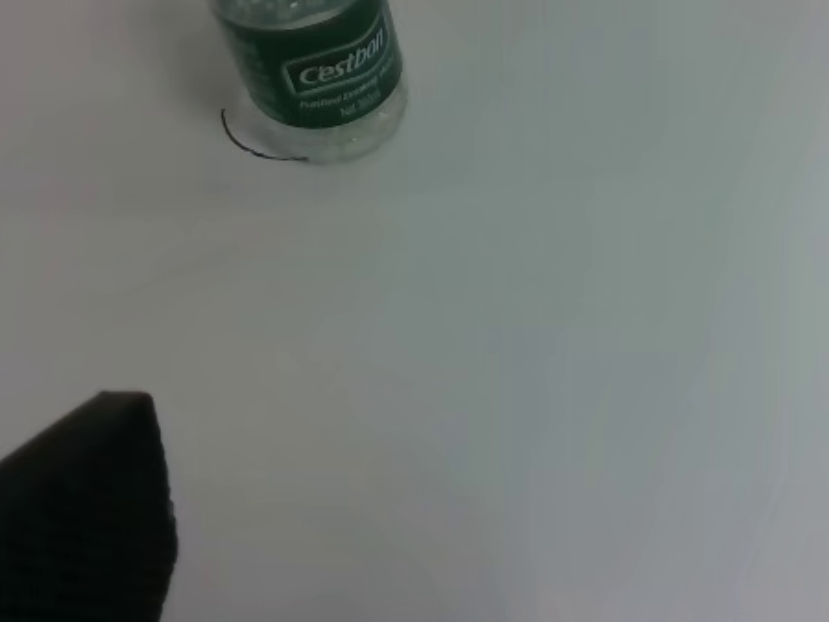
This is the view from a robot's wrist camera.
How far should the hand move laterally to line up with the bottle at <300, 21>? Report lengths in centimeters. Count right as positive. -9.8
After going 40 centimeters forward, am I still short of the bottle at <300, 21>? No.
